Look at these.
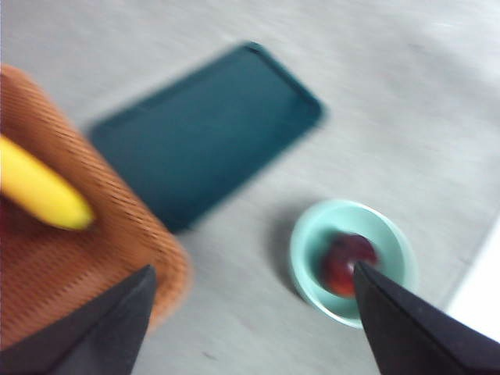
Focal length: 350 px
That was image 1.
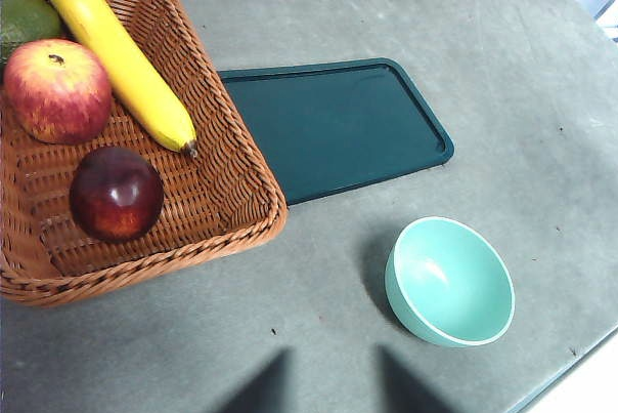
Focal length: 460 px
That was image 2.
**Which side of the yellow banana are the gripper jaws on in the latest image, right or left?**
right

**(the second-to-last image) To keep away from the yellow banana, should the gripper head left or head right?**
right

